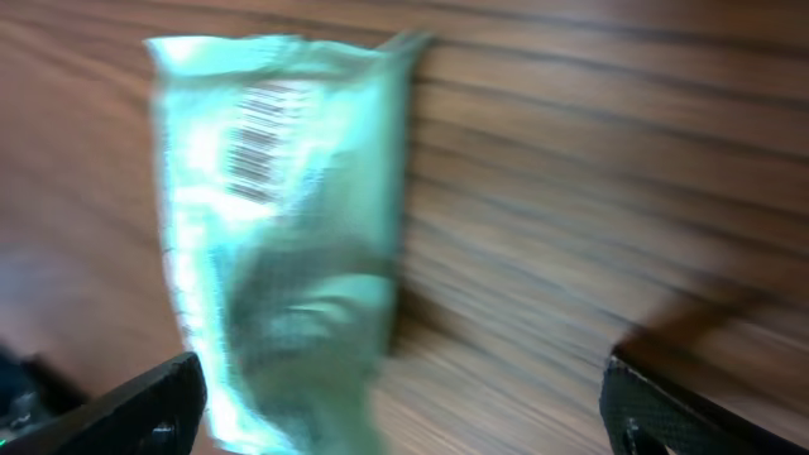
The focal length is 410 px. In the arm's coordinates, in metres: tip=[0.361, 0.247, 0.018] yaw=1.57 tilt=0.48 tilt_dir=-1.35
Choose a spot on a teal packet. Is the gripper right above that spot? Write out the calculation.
Teal packet: pixel (282, 106)
Going straight down, the gripper lands at: (441, 311)
Error right in the picture ≈ -0.032 m
Error up in the picture ≈ 0.056 m
Picture right, in the arm's axes = (cos(yaw), sin(yaw)) = (cos(1.57), sin(1.57)) = (0.001, 1.000)
Picture up, in the arm's axes = (-sin(yaw), cos(yaw)) = (-1.000, 0.001)
Move = error right * picture right + error up * picture up = -0.032 * (0.001, 1.000) + 0.056 * (-1.000, 0.001) = (-0.056, -0.032) m
Target = tip + move = (0.361, 0.247) + (-0.056, -0.032) = (0.305, 0.215) m
Length of the move = sqrt((-0.056)^2 + (-0.032)^2) = 0.064 m
Lined up (within 0.02 m)? 0.064 >= 0.02, so no
